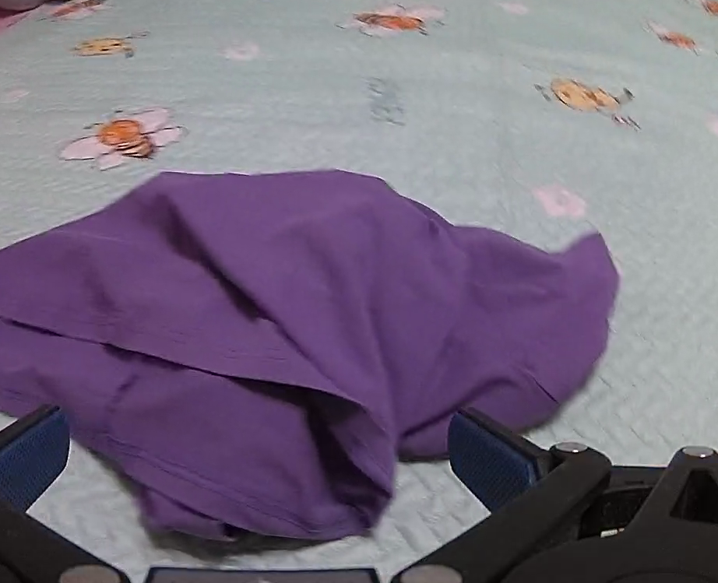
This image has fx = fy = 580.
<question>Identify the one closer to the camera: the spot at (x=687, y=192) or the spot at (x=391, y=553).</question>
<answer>the spot at (x=391, y=553)</answer>
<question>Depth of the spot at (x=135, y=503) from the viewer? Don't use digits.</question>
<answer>three hundred twenty millimetres</answer>
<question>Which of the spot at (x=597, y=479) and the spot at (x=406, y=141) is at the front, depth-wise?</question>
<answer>the spot at (x=597, y=479)</answer>
